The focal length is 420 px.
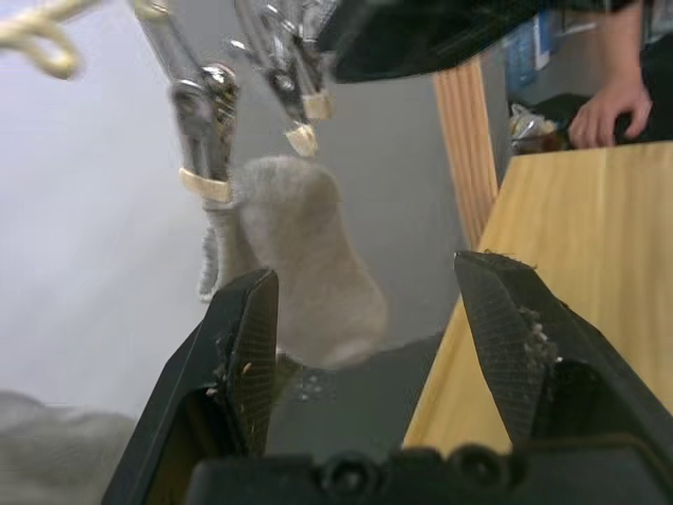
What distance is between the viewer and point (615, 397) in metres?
0.06

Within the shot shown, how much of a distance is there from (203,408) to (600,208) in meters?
0.41

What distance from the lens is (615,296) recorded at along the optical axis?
0.30 m

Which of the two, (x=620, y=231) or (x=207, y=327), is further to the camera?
(x=620, y=231)

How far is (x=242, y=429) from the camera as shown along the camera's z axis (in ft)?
0.22

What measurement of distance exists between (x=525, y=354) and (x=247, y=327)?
1.90 inches

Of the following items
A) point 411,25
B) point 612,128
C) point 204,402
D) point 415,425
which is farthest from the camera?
point 612,128

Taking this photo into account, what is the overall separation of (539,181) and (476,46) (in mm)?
388

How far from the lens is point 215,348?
69 mm

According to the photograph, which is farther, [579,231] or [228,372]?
[579,231]

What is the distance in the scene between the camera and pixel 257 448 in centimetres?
7.4

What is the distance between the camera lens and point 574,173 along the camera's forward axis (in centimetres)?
43.6

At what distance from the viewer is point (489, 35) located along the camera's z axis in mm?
101

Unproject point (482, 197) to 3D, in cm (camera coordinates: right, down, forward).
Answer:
(15.5, -5.9, 45.5)

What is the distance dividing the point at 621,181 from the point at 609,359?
0.41m

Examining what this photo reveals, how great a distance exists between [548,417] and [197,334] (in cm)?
6.1

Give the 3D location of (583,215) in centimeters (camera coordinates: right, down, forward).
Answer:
(22.2, -3.3, 37.9)

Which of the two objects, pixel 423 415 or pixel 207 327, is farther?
pixel 423 415

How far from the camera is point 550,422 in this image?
0.07 metres

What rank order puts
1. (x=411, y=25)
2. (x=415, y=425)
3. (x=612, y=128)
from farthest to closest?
(x=612, y=128)
(x=415, y=425)
(x=411, y=25)

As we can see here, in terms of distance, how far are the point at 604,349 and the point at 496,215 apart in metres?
0.38

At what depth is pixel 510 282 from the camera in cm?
7.8

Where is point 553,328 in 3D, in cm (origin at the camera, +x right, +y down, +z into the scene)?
(3.5, 1.3, 6.8)
